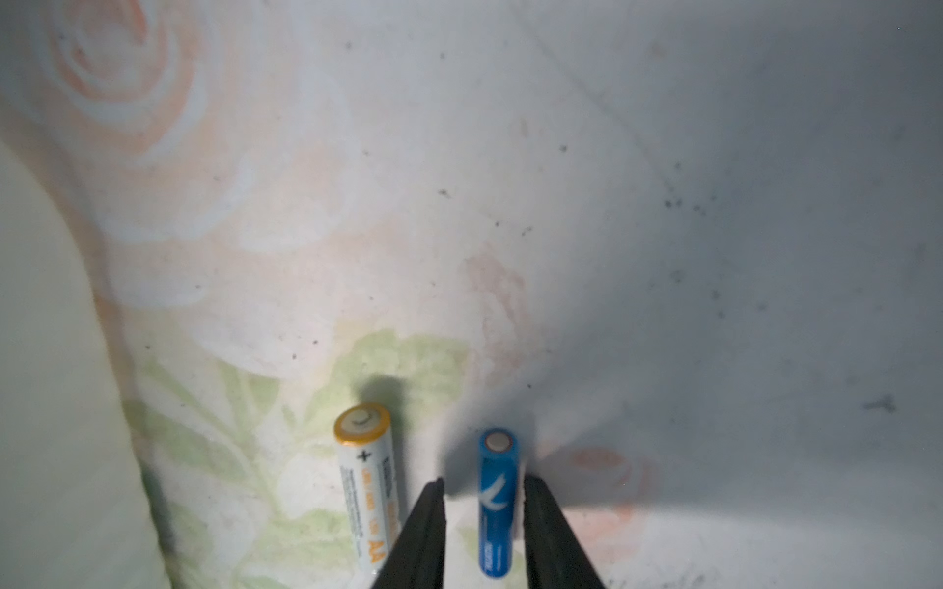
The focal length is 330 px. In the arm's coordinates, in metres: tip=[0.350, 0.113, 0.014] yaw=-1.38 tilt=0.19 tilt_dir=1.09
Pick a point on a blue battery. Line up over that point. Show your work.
Blue battery: at (495, 509)
Spot straight below the gripper: (475, 491)
Error right in the picture ≈ 0.007 m
Error up in the picture ≈ 0.003 m
Picture right, in the arm's axes = (cos(yaw), sin(yaw)) = (cos(-1.38), sin(-1.38)) = (0.190, -0.982)
Picture up, in the arm's axes = (-sin(yaw), cos(yaw)) = (0.982, 0.190)
Move = error right × picture right + error up × picture up = 0.007 × (0.190, -0.982) + 0.003 × (0.982, 0.190) = (0.004, -0.006) m
Target = tip + move = (0.350, 0.113) + (0.004, -0.006) = (0.354, 0.107) m
Distance to move = √(0.004² + (-0.006)²) = 0.007 m
Already lined up (within 0.02 m)? 0.007 < 0.02, so yes
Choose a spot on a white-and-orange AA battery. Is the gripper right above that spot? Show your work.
White-and-orange AA battery: at (369, 484)
Spot straight below the gripper: (475, 491)
Error right in the picture ≈ -0.027 m
Error up in the picture ≈ 0.007 m
Picture right, in the arm's axes = (cos(yaw), sin(yaw)) = (cos(-1.38), sin(-1.38)) = (0.190, -0.982)
Picture up, in the arm's axes = (-sin(yaw), cos(yaw)) = (0.982, 0.190)
Move = error right × picture right + error up × picture up = -0.027 × (0.190, -0.982) + 0.007 × (0.982, 0.190) = (0.002, 0.028) m
Target = tip + move = (0.350, 0.113) + (0.002, 0.028) = (0.352, 0.141) m
Distance to move = √(0.002² + 0.028²) = 0.028 m
Lined up (within 0.02 m)? 0.028 ≥ 0.02, so no
